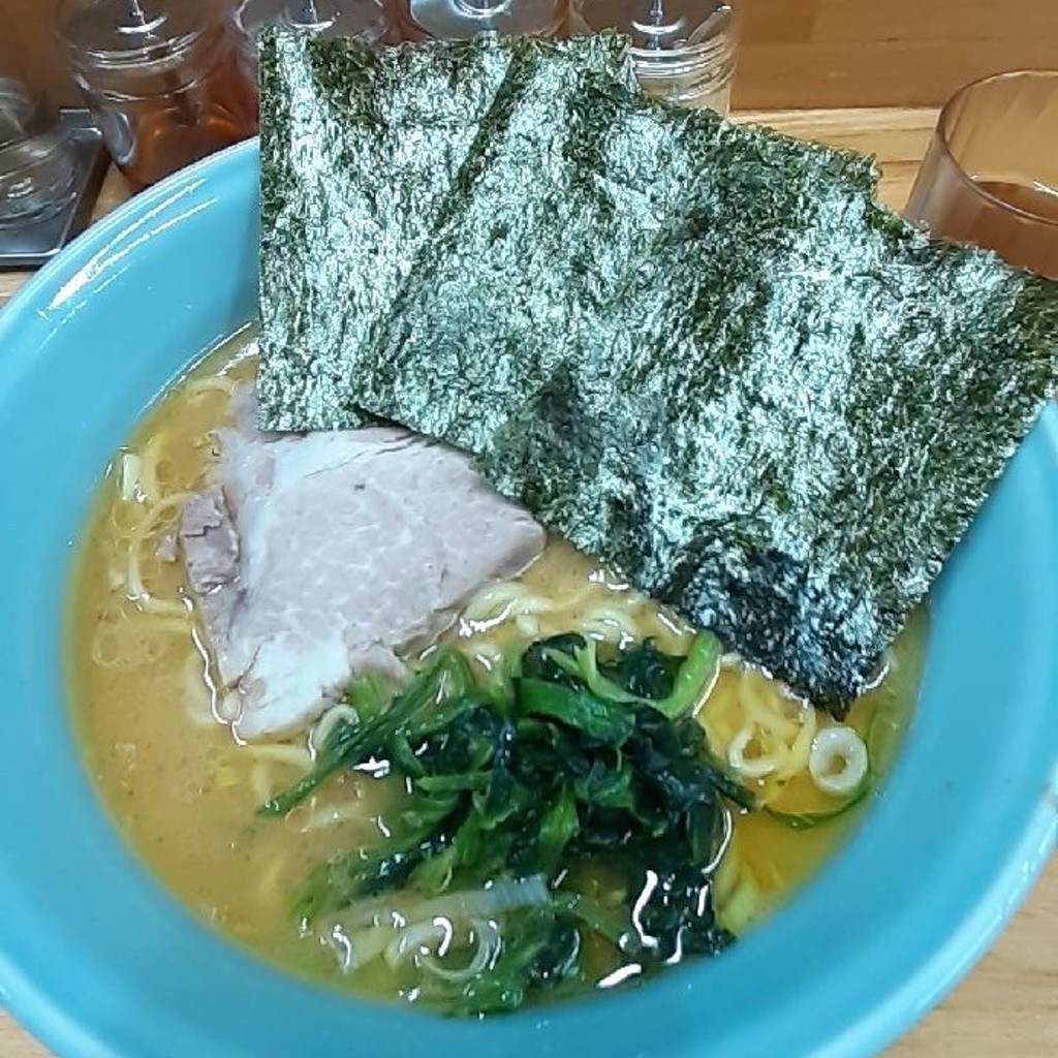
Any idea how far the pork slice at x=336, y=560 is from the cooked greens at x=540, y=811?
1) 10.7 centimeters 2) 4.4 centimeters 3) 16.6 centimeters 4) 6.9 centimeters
4)

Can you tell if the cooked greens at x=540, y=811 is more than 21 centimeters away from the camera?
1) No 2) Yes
2)

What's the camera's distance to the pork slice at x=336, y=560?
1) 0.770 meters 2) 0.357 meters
2)

